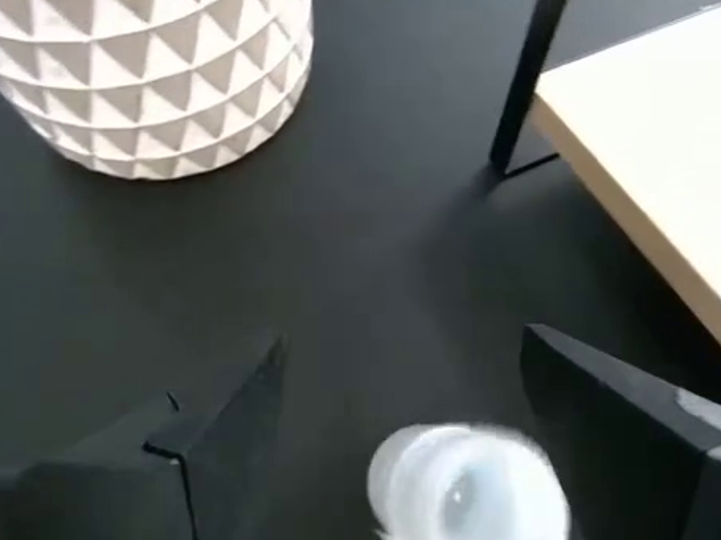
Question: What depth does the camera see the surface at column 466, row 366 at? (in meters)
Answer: It's 0.177 m away.

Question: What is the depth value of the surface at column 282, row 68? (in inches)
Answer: 8.0 in from the camera.

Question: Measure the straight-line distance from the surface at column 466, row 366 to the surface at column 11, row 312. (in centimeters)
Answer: Just about 16.4 cm.

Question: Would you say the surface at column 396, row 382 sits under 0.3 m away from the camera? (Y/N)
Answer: Y.

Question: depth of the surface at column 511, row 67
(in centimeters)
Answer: Maybe 24.8 cm.

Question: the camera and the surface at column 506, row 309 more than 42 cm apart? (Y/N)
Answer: N.

